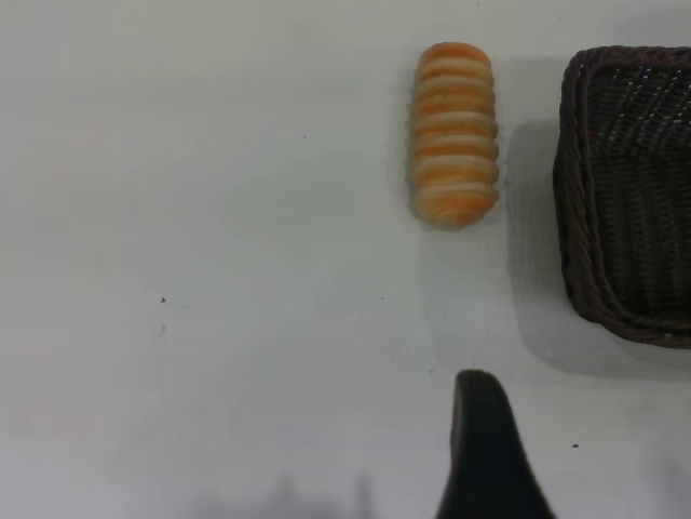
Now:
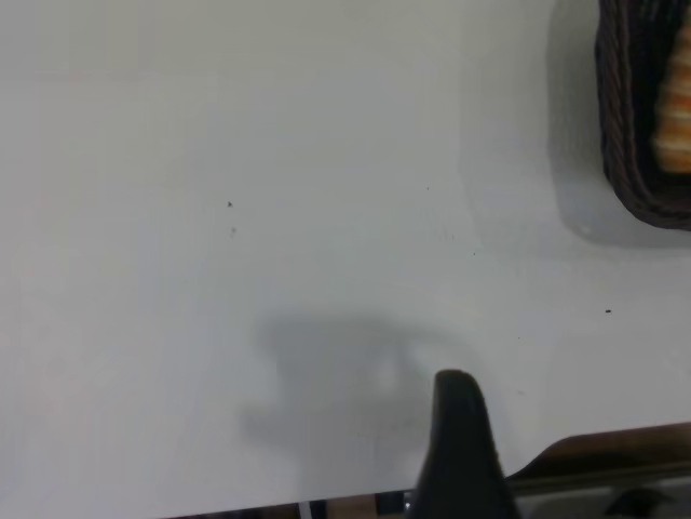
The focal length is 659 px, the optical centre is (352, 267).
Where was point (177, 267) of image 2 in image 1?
[92, 367]
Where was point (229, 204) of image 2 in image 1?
[163, 300]
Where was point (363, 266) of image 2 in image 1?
[306, 378]
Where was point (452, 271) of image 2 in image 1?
[406, 390]
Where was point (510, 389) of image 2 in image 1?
out of view
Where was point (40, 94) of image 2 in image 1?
out of view
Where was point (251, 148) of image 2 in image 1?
[195, 243]
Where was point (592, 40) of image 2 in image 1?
[549, 169]
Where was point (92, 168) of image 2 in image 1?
[14, 251]
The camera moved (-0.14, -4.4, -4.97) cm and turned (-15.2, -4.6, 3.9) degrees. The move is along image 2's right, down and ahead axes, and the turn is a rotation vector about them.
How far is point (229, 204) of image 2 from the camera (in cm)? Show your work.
Match in image 1: (163, 300)
Lens distortion: small
Corrected for the turn = (163, 300) rotated by (15.2, 4.6, -3.9) degrees = (213, 135)
Disparity in y = 135 - 204 = -69 px
Pixels from centre = 135 - 267 = -132 px
Depth = (focal length × move down - pixels from centre × move ahead) / disparity = (659 × (-4.4) - (-132) × (-4.97)) / (-69) = (-2899.6 - 656.04) / (-69) = -3555.64 / (-69) = 51.5 cm
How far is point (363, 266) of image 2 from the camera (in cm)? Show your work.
Match in image 1: (306, 378)
Lens distortion: small
Corrected for the turn = (306, 378) rotated by (15.2, 4.6, -3.9) degrees = (361, 203)
Disparity in y = 203 - 266 = -63 px
Pixels from centre = 203 - 267 = -64 px
Depth = (focal length × move down - pixels from centre × move ahead) / disparity = (659 × (-4.4) - (-64) × (-4.97)) / (-63) = (-2899.6 - 318.08) / (-63) = -3217.68 / (-63) = 51.1 cm
